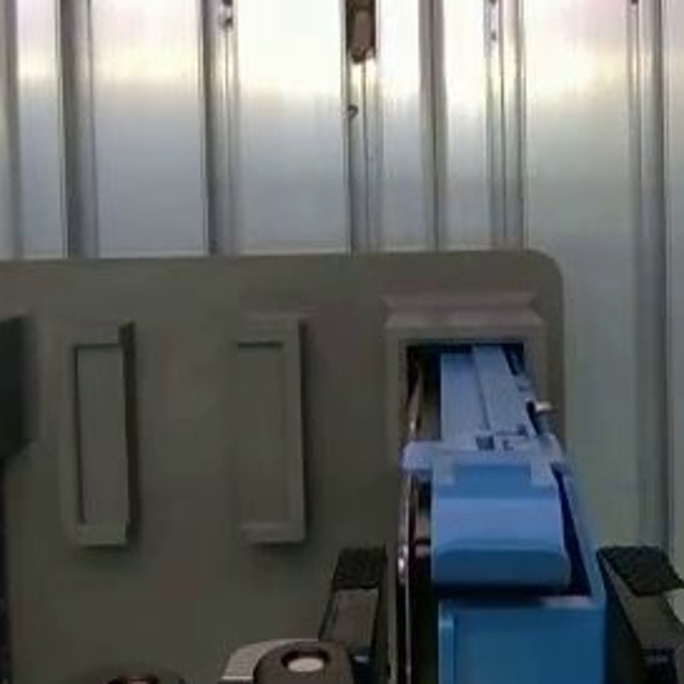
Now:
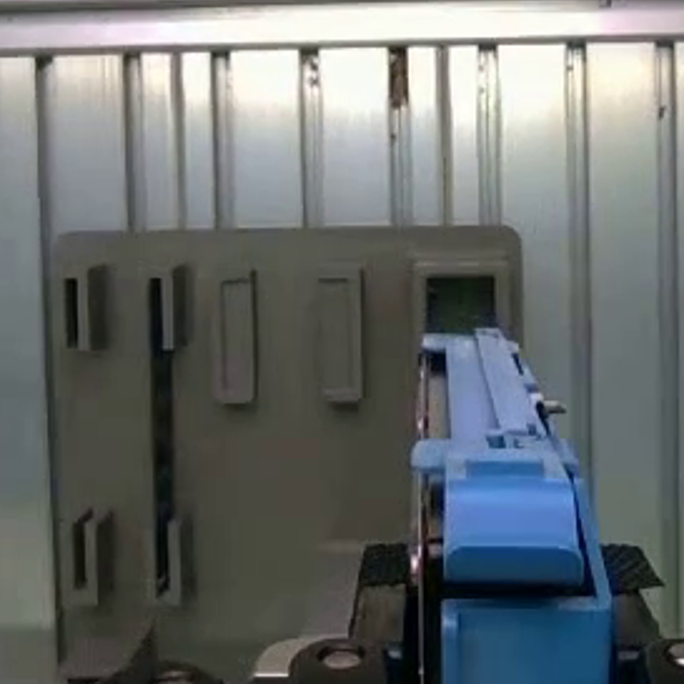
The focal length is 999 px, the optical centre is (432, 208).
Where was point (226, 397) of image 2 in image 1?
[84, 536]
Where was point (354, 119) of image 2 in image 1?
[290, 83]
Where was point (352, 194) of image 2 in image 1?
[286, 204]
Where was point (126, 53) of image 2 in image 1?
out of view
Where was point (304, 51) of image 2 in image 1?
out of view
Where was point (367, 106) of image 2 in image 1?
[310, 63]
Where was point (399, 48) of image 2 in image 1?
out of view
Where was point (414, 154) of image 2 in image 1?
[386, 138]
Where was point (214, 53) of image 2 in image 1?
out of view
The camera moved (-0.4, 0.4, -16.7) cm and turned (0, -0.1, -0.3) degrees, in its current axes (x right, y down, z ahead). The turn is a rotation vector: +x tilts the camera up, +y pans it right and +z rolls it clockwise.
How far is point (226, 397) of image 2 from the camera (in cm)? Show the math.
Same point in image 1: (84, 536)
Lens distortion: small
With the camera's turn undone = (84, 536) rotated by (0, 0.1, 0.3) degrees = (84, 534)
Shift in x = 84 - 226 = -142 px
Pixels from centre = 84 - 432 = -348 px
Depth = (focal length * move right - pixels from centre * move ahead) / shift = (999 * (-0.4) - (-348) * (-16.7)) / (-142) = (-399.6 - 5811.6) / (-142) = -6211.2 / (-142) = 43.7 cm
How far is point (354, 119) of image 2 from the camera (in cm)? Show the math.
Same point in image 1: (290, 83)
Lens distortion: small
With the camera's turn undone = (290, 83) rotated by (0, 0.1, 0.3) degrees = (292, 82)
Shift in x = 292 - 354 = -62 px
Pixels from centre = 292 - 432 = -140 px
Depth = (focal length * move right - pixels from centre * move ahead) / shift = (999 * (-0.4) - (-140) * (-16.7)) / (-62) = (-399.6 - 2338) / (-62) = -2737.6 / (-62) = 44.2 cm
